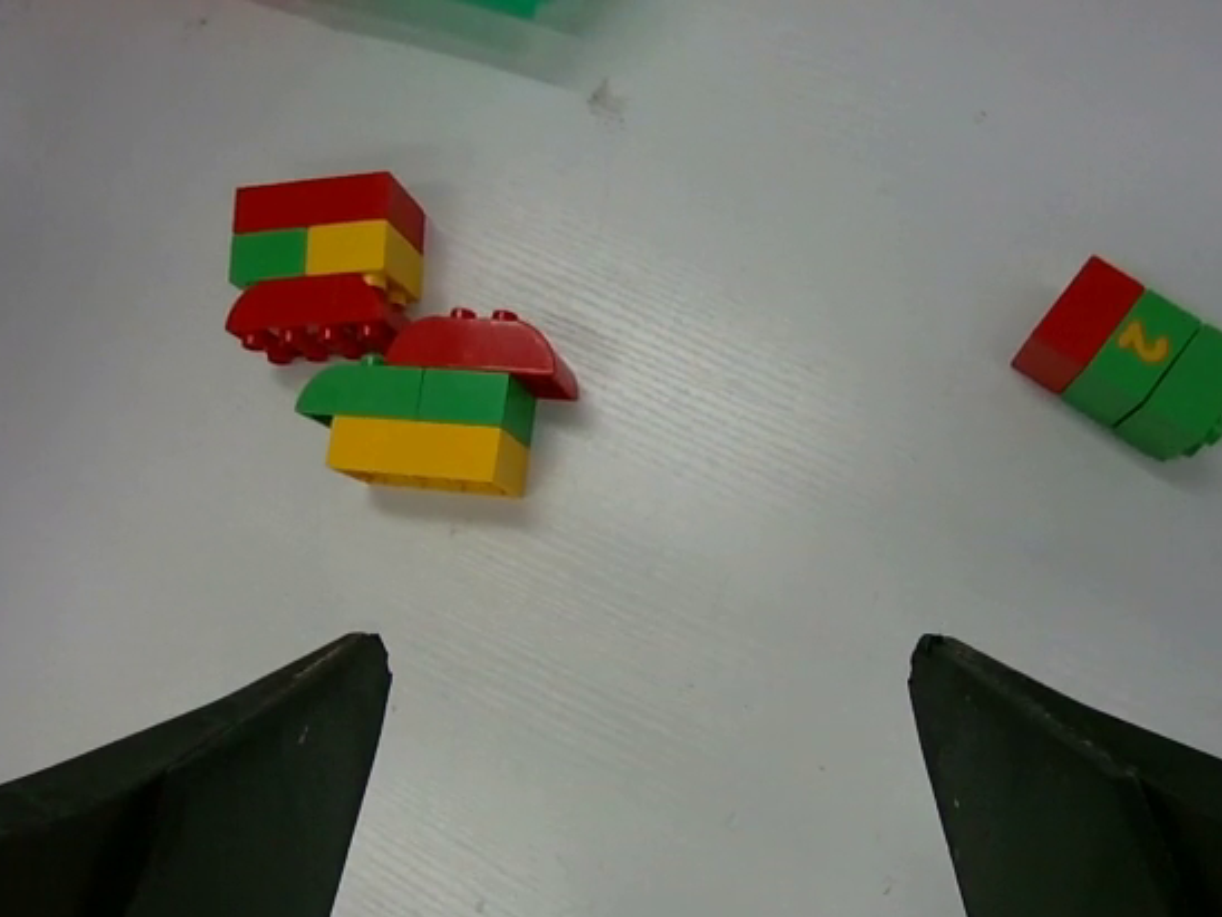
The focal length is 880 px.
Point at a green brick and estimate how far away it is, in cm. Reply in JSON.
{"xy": [1153, 333], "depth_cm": 26.1}
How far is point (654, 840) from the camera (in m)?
0.298
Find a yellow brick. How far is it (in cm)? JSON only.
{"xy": [464, 458], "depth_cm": 29.7}
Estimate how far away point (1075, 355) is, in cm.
26.5
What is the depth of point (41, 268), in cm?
38.1
